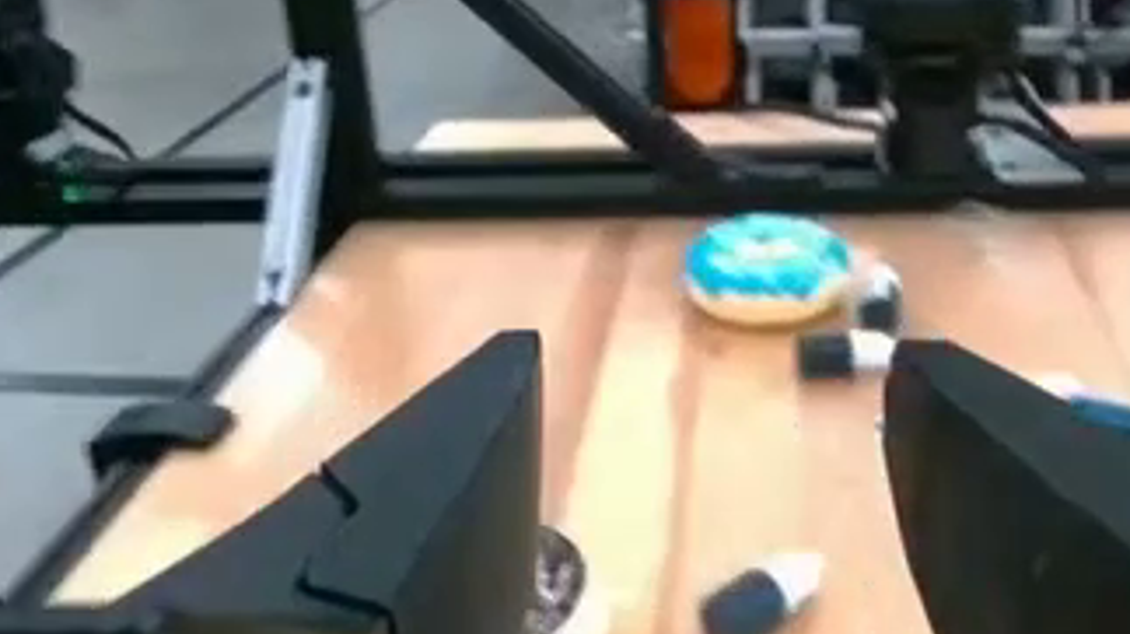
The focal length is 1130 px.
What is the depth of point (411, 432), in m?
0.081
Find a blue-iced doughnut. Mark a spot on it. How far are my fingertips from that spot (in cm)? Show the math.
Where the fingertips would meet: pixel (711, 373), depth ≈ 10.9 cm
Blue-iced doughnut: pixel (771, 260), depth ≈ 56.4 cm
Forward = object depth − fingertip depth = 56.4 − 10.9 = 45.5 cm
Right of the fingertips ≈ 7.4 cm
Down from the fingertips ≈ 2.2 cm
Total distance = √(forward² + right² + down²) = √(45.5² + 7.4² + 2.2²) = 46.2 cm
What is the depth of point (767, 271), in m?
0.557
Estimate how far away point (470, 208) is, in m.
0.708
